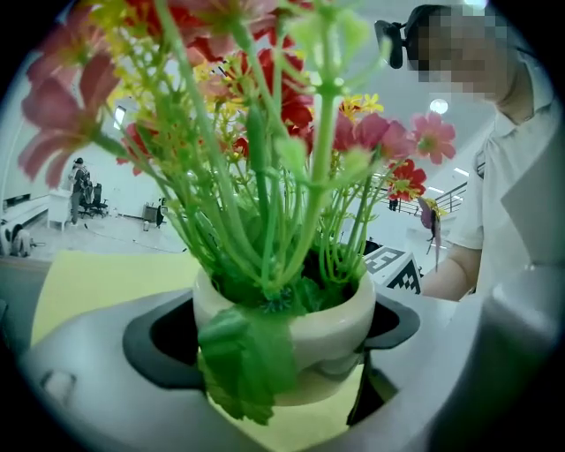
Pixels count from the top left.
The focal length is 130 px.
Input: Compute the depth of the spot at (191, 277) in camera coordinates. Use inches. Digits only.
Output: 19.7
